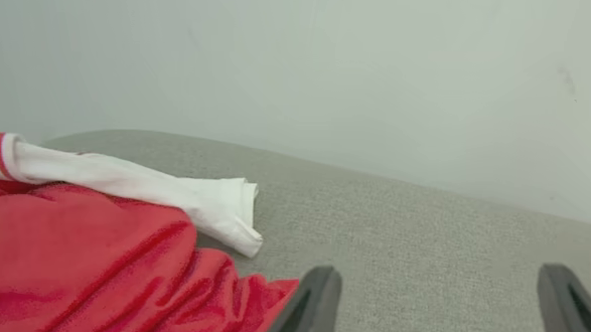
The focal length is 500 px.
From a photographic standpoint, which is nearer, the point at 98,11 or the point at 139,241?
the point at 139,241

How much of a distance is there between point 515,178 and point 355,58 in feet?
0.80

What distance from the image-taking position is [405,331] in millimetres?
247

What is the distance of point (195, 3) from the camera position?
592 millimetres

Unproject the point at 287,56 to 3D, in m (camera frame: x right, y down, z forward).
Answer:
(-0.007, -0.122, 0.591)

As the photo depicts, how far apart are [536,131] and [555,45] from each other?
0.10 metres

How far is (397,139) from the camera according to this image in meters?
0.60

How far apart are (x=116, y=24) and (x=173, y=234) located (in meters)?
0.44

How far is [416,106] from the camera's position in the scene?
0.57m

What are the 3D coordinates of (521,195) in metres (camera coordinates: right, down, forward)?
(0.282, 0.036, 0.589)

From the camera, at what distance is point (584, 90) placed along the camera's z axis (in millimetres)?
513

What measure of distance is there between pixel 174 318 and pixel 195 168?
0.20m

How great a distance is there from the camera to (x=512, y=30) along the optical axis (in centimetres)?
50.8

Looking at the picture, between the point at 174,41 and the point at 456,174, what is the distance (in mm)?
359

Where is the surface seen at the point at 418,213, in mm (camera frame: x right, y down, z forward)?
(88, 35, 357)

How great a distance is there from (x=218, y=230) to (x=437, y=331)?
0.13 metres

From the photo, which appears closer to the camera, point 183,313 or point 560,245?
point 183,313

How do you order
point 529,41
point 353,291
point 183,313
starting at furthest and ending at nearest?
point 529,41
point 353,291
point 183,313

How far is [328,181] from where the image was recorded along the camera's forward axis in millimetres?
394

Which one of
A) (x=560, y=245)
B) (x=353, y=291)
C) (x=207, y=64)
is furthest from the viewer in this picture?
(x=207, y=64)

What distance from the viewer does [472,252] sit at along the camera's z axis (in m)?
0.32

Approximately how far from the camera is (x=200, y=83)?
2.081 ft

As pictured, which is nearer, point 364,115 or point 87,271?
point 87,271
